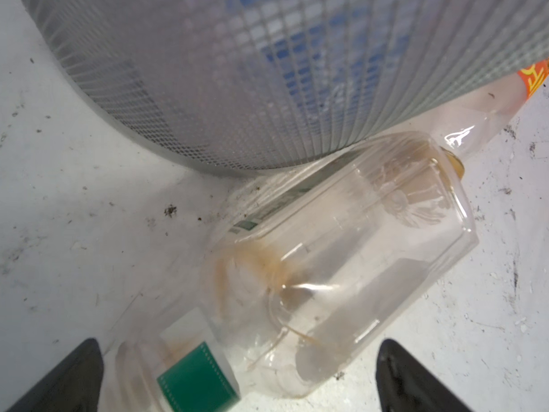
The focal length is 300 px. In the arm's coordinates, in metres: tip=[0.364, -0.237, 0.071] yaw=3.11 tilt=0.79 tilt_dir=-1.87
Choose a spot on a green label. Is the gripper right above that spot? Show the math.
Green label: at (201, 396)
Spot straight below the gripper: (232, 352)
Offset right in the picture ~ -0.011 m
Offset up in the picture ~ -0.011 m
Picture right, in the arm's axes = (cos(yaw), sin(yaw)) = (cos(3.11), sin(3.11)) = (-1.000, 0.032)
Picture up, in the arm's axes = (-sin(yaw), cos(yaw)) = (-0.032, -1.000)
Move = offset right * picture right + offset up * picture up = -0.011 * (-1.000, 0.032) + (-0.011) * (-0.032, -1.000) = (0.011, 0.011) m
Target = tip + move = (0.364, -0.237) + (0.011, 0.011) = (0.375, -0.226) m
Distance to move = sqrt(0.011**2 + 0.011**2) = 0.016 m
Lined up (within 0.02 m)? 0.016 < 0.02, so yes
